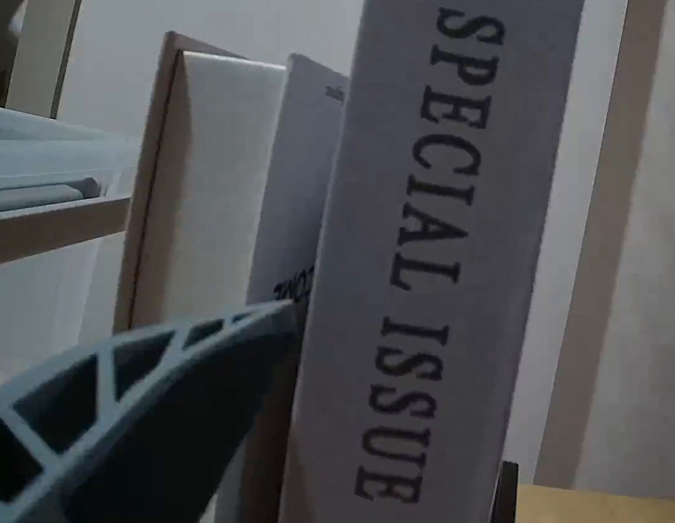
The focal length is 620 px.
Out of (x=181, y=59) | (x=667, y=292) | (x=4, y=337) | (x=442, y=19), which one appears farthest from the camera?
(x=667, y=292)

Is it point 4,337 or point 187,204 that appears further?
point 4,337

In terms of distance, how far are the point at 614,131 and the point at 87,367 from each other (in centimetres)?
151.5

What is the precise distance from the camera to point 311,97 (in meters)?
0.135

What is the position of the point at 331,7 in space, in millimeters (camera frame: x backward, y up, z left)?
(-1437, 598, 37)

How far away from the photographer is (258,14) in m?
1.466

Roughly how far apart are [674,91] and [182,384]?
5.175ft

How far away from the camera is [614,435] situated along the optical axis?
1532 mm

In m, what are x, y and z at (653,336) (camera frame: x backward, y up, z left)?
(-1.473, -0.216, -0.782)

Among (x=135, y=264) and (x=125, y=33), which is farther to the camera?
(x=125, y=33)

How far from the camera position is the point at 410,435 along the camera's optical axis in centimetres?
12.2

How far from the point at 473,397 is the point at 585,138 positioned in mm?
1246

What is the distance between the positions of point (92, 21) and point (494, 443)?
1662mm

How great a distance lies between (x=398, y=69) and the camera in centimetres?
11.0

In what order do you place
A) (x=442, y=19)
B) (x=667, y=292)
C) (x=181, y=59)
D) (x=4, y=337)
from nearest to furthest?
(x=442, y=19) < (x=181, y=59) < (x=4, y=337) < (x=667, y=292)

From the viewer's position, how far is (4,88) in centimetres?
138.3

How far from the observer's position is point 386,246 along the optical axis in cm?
11.6

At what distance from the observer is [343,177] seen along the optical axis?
0.116 m

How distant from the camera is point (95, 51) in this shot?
1539 mm

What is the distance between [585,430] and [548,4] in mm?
1627

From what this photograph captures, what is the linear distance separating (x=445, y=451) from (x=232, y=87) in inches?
3.43

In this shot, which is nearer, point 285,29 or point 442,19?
point 442,19

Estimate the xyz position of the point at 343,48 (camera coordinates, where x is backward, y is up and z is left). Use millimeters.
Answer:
(-1450, 499, 4)
